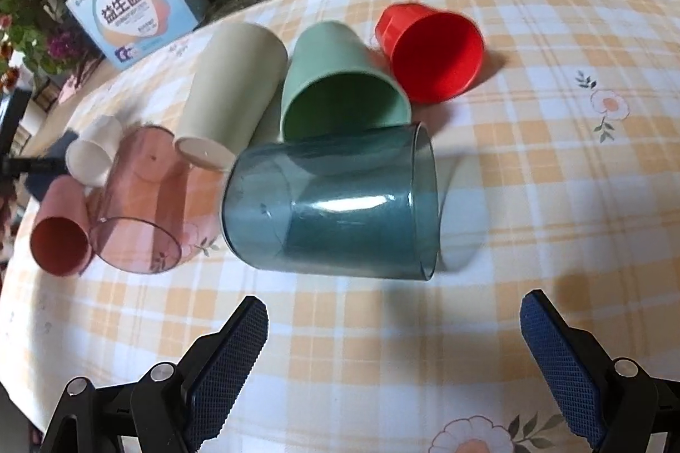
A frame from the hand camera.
> how wide would u say the teal cup located at x=351, y=205 is
(in cm) Round it. Don't use digits.
six centimetres
> Tell me the distance from the camera to the teal cup located at x=351, y=205. (in cm) Round it. Don't use digits.
thirteen centimetres
